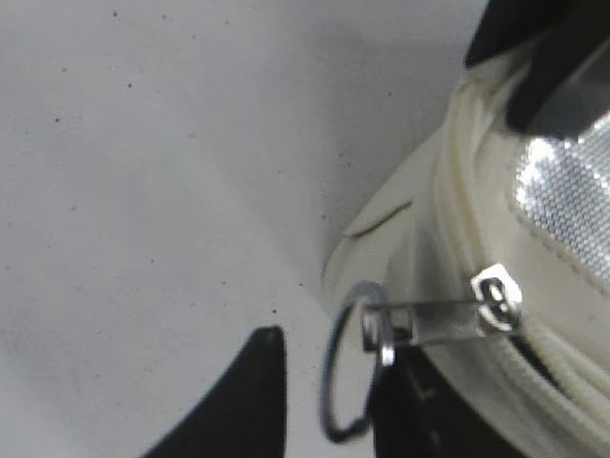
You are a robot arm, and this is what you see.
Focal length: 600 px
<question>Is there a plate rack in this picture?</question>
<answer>No, there is no plate rack in view.</answer>
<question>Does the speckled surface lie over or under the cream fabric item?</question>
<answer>Under</answer>
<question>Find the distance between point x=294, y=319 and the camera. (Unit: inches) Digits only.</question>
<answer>9.2</answer>
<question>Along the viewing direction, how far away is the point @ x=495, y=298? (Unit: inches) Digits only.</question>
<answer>4.1</answer>
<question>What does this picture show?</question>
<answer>A close-up of a cream fabric item with a shiny metal fitting and black parts, lying on a pale grey speckled surface, with dark gripper fingers at the bottom edge.</answer>
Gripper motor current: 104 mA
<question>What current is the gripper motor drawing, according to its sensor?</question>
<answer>The gripper motor is drawing 104 mA.</answer>
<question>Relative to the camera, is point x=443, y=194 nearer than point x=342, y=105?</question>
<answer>Yes</answer>
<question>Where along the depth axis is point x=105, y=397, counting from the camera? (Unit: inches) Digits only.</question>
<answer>8.5</answer>
